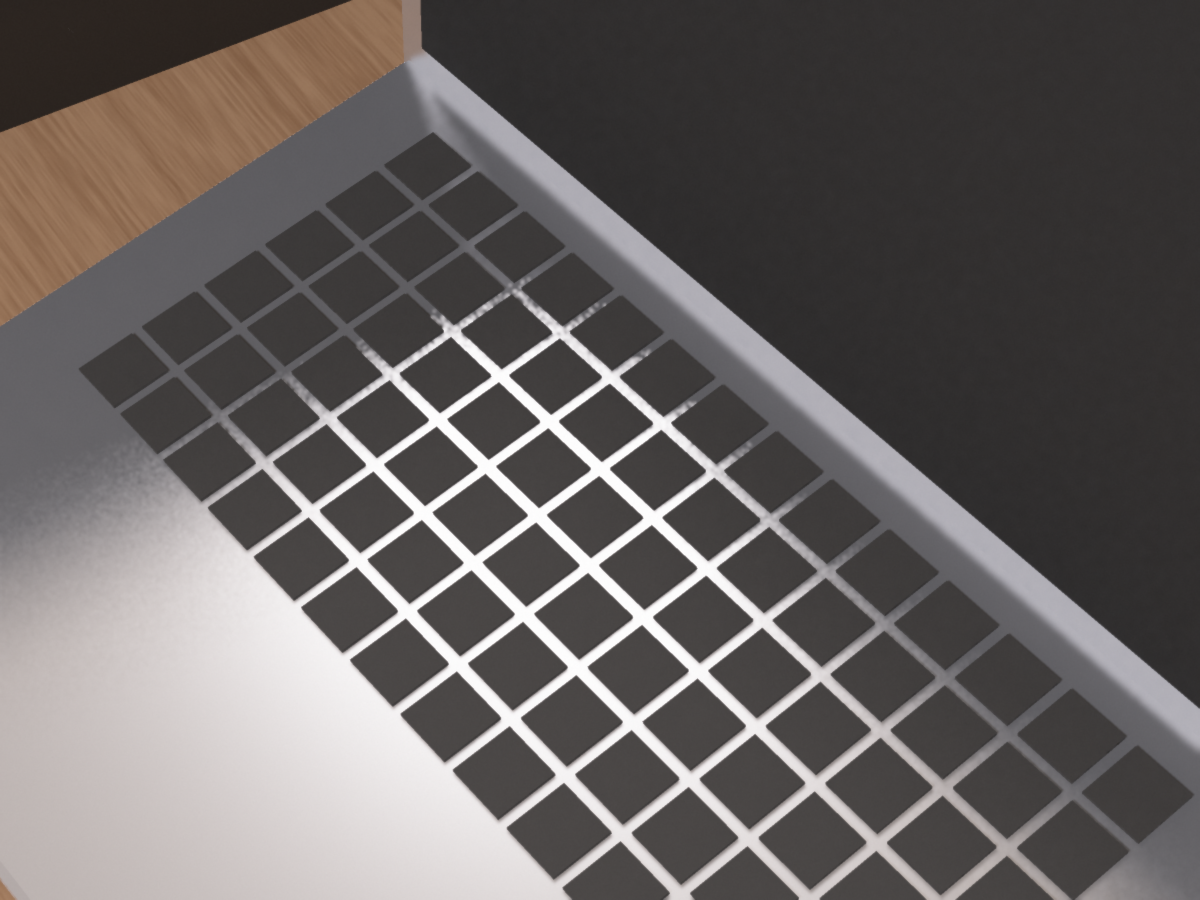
### From the camera, how far is the spot at (333, 526)? Roughly is fine. Write numbers in words.
sixty centimetres

### How far back from the lens is the laptop @ (634, 476)? Roughly is fine. Write numbers in words.
sixty centimetres

### Quick sanity check: the spot at (824, 850) more than 22 centimetres out from the camera?
yes

### How far from the camera would you say the spot at (650, 76) is? Roughly is fine. Write numbers in words.
sixty centimetres

### What's the range from the camera to the spot at (771, 99)? Roughly is fine. Write numbers in words.
fifty-six centimetres

### In the actual world, the spot at (461, 357) is how far from the laptop @ (634, 476)? Roughly is fine. Write numbers in words.
six centimetres

